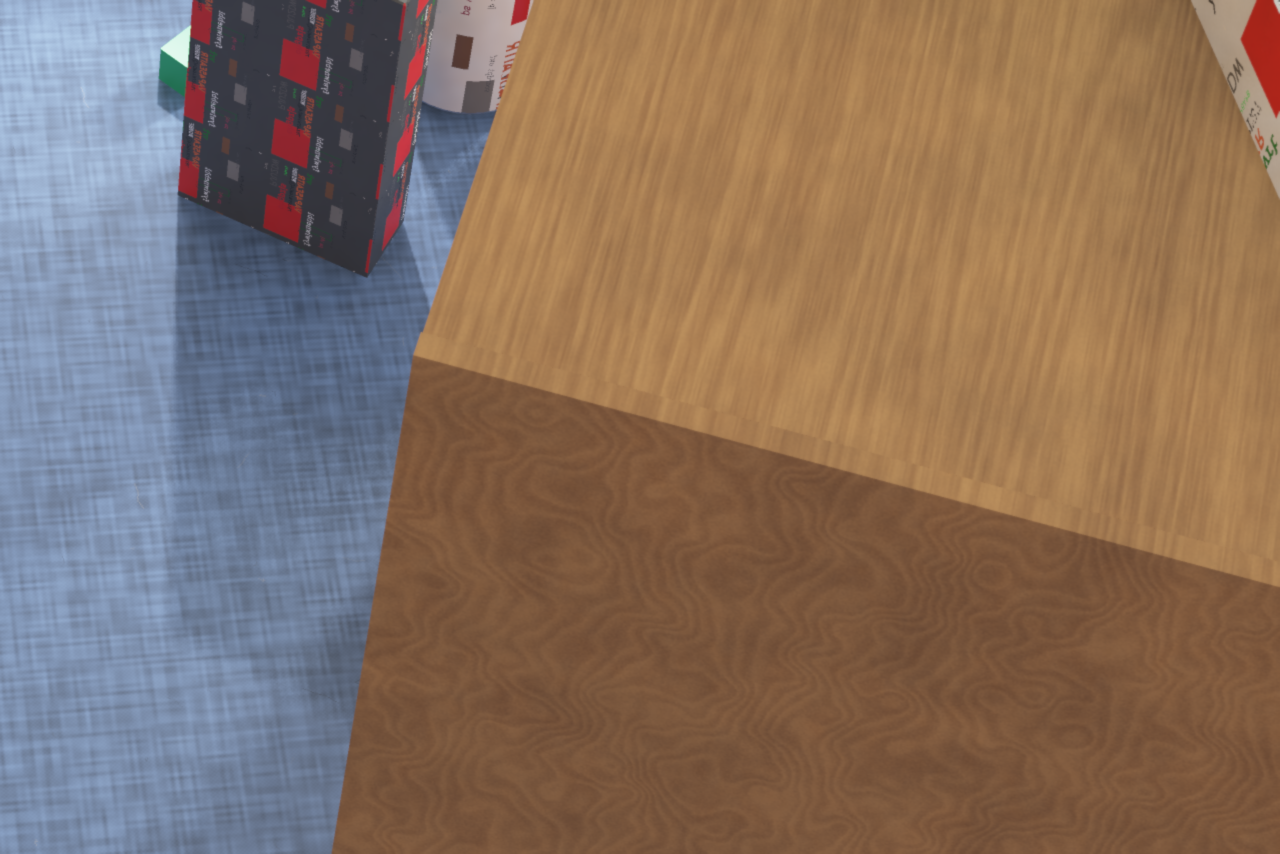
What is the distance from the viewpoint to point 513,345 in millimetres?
1029

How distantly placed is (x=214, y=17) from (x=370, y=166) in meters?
0.096

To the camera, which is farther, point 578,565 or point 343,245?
point 343,245

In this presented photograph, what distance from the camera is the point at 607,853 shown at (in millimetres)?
1201

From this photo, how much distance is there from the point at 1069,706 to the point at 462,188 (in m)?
0.699

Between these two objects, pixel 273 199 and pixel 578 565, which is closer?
pixel 578 565

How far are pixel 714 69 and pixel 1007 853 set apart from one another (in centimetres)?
26.4

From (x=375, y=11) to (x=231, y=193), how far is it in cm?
16.4

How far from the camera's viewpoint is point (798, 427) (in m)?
1.026

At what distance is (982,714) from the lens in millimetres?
1095

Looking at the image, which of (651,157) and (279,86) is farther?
(279,86)

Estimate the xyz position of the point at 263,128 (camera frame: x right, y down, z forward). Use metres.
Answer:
(-0.168, -0.133, 1.629)

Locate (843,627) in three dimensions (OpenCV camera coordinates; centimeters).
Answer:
(6.0, 5.9, 107.6)

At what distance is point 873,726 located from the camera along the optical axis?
111.2 cm

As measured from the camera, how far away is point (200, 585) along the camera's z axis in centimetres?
156.3

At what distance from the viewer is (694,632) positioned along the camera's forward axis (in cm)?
109.4

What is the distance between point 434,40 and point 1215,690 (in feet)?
2.442

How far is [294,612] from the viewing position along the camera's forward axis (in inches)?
61.49

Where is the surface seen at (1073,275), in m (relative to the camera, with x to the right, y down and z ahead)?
(0.128, -0.045, 1.076)

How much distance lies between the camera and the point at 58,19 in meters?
1.745

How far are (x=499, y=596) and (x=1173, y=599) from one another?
0.674 ft
